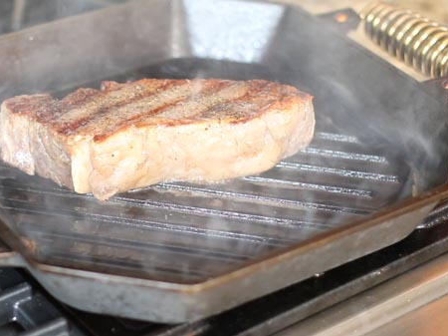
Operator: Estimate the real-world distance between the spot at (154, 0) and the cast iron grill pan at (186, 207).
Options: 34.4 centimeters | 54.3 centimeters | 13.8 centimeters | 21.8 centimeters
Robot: 21.8 centimeters
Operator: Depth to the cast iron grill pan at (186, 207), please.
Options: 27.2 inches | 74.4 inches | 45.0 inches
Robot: 27.2 inches
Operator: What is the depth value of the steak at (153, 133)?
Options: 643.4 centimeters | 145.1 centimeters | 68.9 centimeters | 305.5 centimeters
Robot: 68.9 centimeters
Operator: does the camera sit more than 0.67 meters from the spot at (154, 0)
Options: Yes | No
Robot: Yes
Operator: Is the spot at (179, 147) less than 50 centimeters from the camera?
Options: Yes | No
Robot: No
